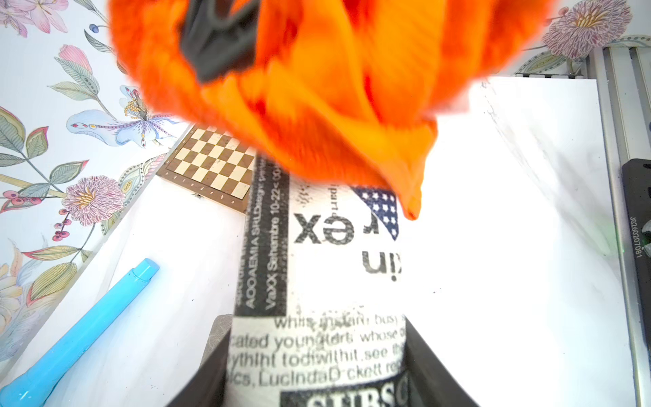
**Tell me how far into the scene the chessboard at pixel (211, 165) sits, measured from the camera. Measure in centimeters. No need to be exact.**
42 centimeters

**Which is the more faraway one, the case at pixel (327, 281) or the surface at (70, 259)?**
The surface at (70, 259)

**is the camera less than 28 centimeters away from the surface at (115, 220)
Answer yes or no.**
No

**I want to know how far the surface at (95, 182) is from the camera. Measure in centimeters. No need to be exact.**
43 centimeters

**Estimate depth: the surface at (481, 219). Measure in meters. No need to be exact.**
0.28 meters

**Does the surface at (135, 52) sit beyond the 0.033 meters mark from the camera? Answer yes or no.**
Yes

